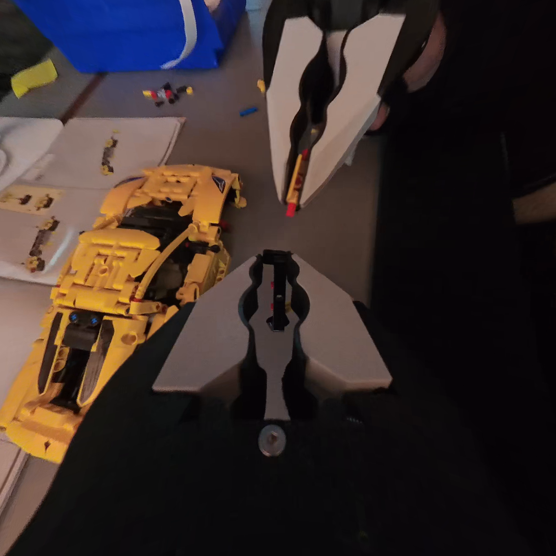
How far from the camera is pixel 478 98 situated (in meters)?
0.233

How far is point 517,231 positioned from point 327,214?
0.147 m

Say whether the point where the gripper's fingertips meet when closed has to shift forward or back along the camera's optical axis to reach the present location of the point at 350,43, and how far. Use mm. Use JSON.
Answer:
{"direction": "back", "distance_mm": 31}

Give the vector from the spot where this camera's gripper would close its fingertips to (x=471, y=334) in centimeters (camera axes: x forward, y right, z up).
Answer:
(0.4, 13.0, -5.2)

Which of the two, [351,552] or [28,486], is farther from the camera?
[28,486]

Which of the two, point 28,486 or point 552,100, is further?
point 552,100

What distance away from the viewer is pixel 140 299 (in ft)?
0.506

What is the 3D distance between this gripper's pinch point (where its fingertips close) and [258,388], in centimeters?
10.6

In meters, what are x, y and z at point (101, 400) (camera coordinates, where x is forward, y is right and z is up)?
(0.061, -0.046, -0.032)

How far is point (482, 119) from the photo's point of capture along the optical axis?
0.243 meters

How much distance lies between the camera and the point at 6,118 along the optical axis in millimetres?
378

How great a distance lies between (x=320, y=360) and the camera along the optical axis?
0.071 metres

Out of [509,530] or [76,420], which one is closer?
[509,530]

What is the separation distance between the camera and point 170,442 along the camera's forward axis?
0.049 m

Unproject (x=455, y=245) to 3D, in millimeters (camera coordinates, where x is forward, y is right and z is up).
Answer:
(183, 140, 26)

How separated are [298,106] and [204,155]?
0.202m

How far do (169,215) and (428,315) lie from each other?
0.736 ft

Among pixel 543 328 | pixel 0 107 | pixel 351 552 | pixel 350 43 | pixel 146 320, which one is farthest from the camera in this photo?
pixel 0 107

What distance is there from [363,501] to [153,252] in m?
0.170

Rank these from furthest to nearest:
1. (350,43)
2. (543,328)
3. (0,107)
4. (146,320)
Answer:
1. (0,107)
2. (543,328)
3. (146,320)
4. (350,43)

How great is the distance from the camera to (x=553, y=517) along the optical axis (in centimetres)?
11.8

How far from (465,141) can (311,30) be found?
181mm

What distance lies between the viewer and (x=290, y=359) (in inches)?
7.43

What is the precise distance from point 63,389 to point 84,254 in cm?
9.3

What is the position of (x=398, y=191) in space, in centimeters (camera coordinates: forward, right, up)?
(21.7, 11.2, 8.0)

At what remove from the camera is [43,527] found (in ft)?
0.137

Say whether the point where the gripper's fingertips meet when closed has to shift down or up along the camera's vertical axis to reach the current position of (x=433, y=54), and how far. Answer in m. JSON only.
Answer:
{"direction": "up", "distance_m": 0.149}
